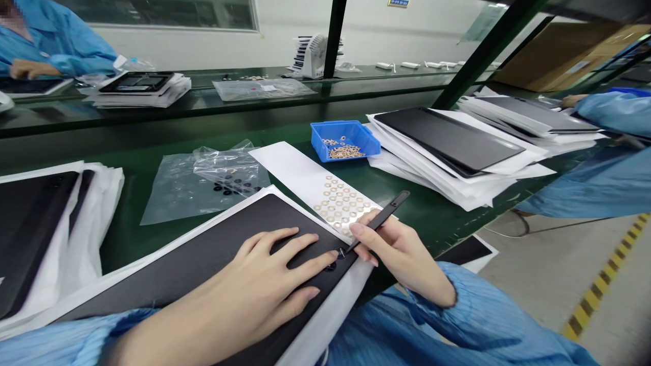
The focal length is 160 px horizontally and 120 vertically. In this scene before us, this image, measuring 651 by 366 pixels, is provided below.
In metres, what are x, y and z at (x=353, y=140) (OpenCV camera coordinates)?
(0.071, -0.147, 0.417)

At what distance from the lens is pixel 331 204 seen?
282 mm

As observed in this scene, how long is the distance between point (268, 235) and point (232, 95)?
75.4 centimetres

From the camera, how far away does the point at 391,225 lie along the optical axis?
0.18 meters

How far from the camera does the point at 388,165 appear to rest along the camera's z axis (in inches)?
13.69

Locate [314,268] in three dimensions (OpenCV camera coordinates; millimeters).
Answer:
(-10, 104, 148)

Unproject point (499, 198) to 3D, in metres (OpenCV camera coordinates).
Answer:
(0.343, 0.041, 0.351)

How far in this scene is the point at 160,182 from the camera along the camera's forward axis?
0.871ft

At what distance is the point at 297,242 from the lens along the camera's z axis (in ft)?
0.50

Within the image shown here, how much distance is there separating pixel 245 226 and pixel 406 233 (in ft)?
0.59

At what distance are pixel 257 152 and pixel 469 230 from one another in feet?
1.45

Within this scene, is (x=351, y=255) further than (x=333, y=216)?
No

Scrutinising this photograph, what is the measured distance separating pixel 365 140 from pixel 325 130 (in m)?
0.10

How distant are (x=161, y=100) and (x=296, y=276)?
74.2cm

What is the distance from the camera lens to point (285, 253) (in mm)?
145

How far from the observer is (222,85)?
0.66 m

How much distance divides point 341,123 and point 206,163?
319mm

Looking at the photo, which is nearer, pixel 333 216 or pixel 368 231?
pixel 368 231

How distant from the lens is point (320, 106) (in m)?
1.08

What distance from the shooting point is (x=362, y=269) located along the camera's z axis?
0.19 m
